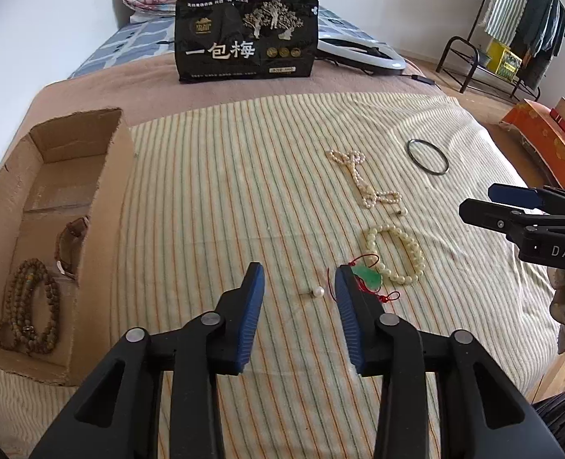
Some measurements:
[request] Is point (x=280, y=3) nearer to the camera than point (x=100, y=115), or the other way round? Answer in a sentence.
[reply] It looks like point (x=100, y=115) is nearer.
[request] Do you think point (x=376, y=254) or point (x=145, y=328) is closer to the camera? Answer in a sentence.
[reply] It's point (x=145, y=328).
[request] Depth estimate for point (x=92, y=142), please. Answer in a sentence.
[reply] Point (x=92, y=142) sits about 9.0 inches away.
[request] How far is point (x=258, y=377) from me, looking through this camera? Tell me briefly.
[reply] 6.4 inches, roughly.
[request] Let me check the distance from point (x=92, y=142) to point (x=280, y=3). Tell me briefly.
[reply] ~13.5 inches
[request] i need the depth for point (x=292, y=334)
Tell me briefly.
[reply] Approximately 7.1 inches.
[request] Determine the distance from point (x=376, y=254) to point (x=100, y=115). Tell me briefly.
[reply] ~12.6 inches
[request] How far are point (x=145, y=328) and point (x=258, y=377) from each other? Tell me briefly.
[reply] Around 3.7 inches, point to point.
